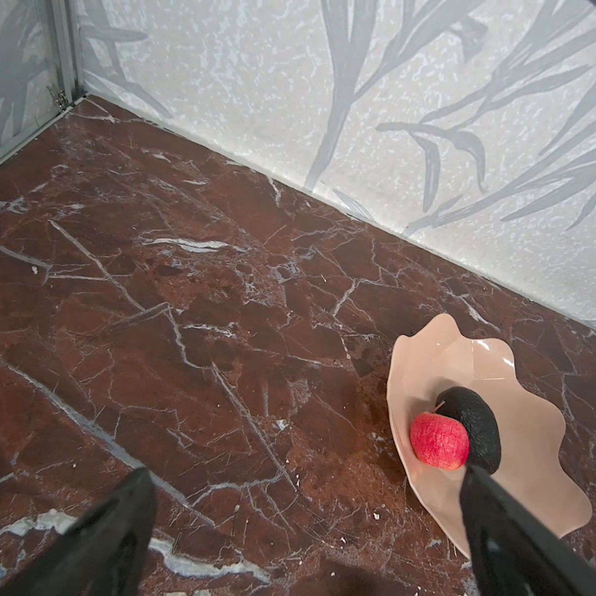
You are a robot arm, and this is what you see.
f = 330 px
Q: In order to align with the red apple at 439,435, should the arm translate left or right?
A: Right
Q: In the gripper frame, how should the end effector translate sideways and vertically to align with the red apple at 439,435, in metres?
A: 0.135 metres to the right and 0.177 metres down
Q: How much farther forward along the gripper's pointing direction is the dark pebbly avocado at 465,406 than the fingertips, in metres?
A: 0.218 metres
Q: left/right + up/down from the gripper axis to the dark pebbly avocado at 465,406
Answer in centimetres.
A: 18.0 centimetres to the right and 18.1 centimetres down
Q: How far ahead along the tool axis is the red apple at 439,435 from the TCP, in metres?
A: 0.177 metres
